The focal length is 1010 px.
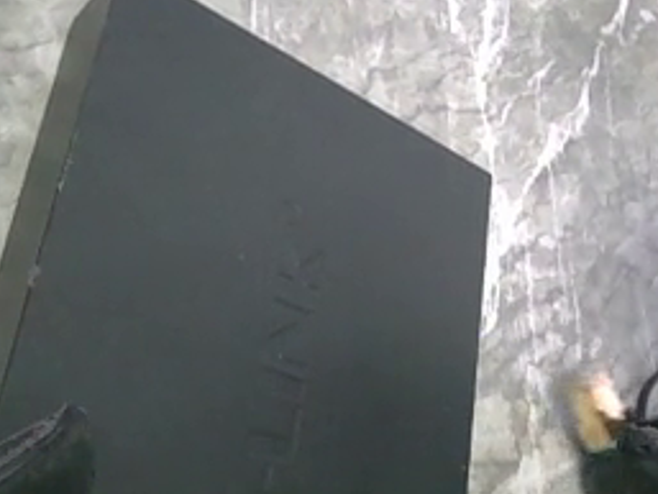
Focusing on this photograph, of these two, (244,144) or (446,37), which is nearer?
(244,144)

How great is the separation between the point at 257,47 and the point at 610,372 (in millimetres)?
147

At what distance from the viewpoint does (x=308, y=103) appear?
0.215m

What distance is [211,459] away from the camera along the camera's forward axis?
0.175 m

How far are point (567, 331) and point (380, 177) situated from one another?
93 millimetres

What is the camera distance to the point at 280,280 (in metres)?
0.196

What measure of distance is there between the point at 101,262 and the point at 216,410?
33 mm

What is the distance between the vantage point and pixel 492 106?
295 mm

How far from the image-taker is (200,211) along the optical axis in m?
0.190

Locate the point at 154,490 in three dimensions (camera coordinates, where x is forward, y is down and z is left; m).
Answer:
(0.167, 0.041, 0.029)

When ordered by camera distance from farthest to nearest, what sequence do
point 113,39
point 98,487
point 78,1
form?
point 78,1 > point 113,39 > point 98,487

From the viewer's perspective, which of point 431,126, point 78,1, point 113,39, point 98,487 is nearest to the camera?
point 98,487

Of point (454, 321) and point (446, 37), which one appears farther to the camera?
point (446, 37)

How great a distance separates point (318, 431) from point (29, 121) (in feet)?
0.275

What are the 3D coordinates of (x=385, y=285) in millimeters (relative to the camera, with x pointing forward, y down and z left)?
(213, 8, -12)

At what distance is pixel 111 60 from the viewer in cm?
18.8

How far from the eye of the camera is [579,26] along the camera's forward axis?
33.6 cm

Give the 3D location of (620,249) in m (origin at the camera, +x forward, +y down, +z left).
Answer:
(0.312, 0.001, -0.092)

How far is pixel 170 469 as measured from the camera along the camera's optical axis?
0.556 ft

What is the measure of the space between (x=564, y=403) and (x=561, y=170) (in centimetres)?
7.4

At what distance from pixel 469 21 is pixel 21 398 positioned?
19.0 cm

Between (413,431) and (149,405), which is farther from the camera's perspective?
(413,431)

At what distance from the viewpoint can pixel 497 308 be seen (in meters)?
0.269
